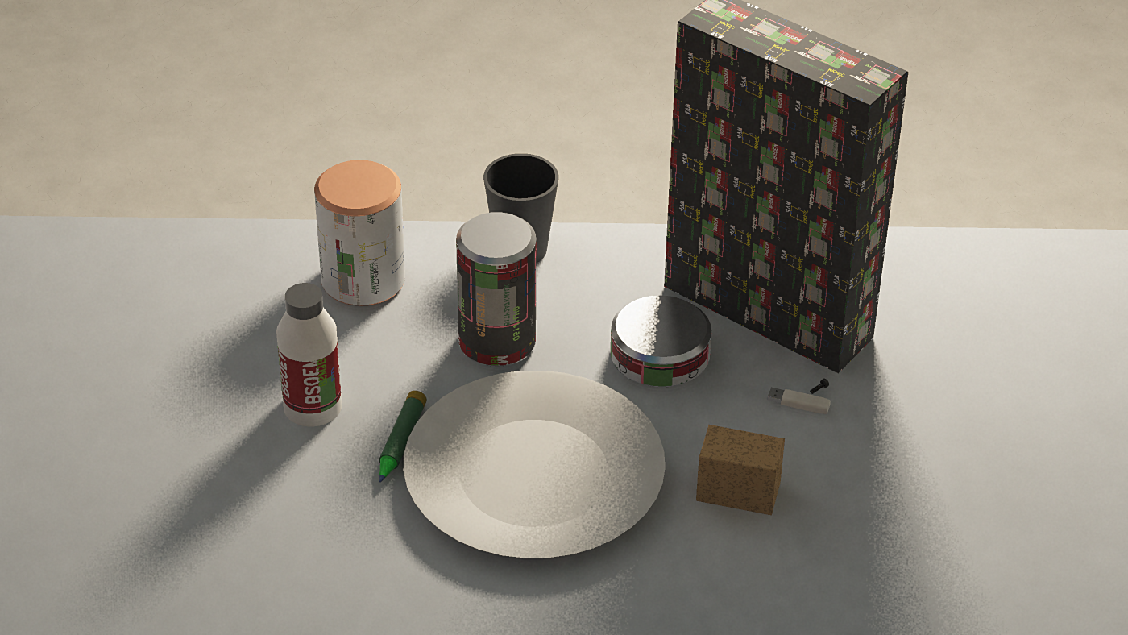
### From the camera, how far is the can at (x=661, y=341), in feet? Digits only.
6.6

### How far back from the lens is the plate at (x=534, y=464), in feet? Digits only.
6.4

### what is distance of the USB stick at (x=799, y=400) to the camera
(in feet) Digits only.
6.6

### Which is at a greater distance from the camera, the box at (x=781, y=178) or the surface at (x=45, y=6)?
surface at (x=45, y=6)

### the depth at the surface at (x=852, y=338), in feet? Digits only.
6.7

